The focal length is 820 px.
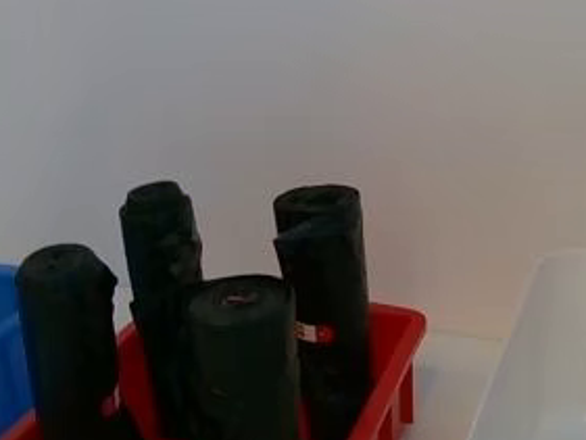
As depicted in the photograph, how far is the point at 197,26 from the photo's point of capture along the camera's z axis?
60.4 cm

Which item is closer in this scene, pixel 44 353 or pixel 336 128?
pixel 44 353

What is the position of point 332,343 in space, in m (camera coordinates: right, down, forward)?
(0.023, 0.068, 0.458)

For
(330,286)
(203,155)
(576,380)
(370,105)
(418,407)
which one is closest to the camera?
(330,286)

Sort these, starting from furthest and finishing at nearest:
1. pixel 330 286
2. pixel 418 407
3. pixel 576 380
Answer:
pixel 418 407
pixel 576 380
pixel 330 286

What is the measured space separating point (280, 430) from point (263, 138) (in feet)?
1.00

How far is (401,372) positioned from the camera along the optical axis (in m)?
0.46

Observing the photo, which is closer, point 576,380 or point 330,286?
point 330,286

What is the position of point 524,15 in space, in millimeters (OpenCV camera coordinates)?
(148, -131, 507)

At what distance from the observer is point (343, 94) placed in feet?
1.90

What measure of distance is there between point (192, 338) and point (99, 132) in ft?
1.22

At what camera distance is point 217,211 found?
662 millimetres

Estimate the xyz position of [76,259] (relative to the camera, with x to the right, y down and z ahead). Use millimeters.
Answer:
(-96, 18, 389)

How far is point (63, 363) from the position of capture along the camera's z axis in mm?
389

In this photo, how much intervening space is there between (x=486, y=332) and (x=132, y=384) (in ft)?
0.86

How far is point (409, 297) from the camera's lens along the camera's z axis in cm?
62.5

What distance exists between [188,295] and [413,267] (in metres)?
0.29

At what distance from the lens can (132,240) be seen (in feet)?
1.54

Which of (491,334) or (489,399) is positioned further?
(491,334)

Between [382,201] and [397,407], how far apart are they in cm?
17.1

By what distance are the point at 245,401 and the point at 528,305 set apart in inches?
6.72

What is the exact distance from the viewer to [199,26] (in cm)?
60.4

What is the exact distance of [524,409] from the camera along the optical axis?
44.8 centimetres
